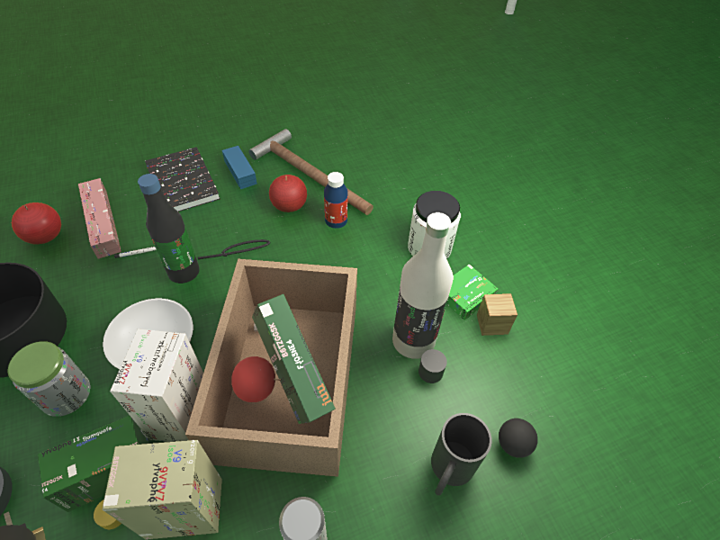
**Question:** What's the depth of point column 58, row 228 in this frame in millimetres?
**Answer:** 1006

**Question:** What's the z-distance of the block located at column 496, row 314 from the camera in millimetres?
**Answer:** 861

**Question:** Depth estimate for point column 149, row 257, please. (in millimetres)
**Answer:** 1002

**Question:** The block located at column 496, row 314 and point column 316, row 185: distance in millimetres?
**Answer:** 508

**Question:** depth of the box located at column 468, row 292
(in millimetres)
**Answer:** 935

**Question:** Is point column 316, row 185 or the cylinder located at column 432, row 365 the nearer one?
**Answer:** cylinder located at column 432, row 365

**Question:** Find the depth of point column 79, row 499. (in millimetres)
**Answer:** 701

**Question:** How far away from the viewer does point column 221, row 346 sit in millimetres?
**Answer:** 752

